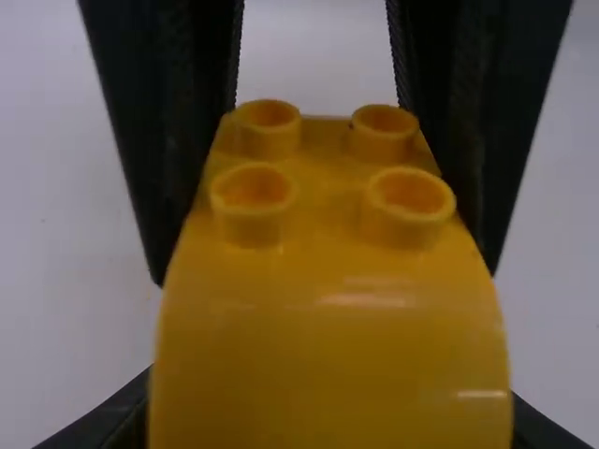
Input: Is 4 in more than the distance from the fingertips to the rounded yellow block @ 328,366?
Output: Yep
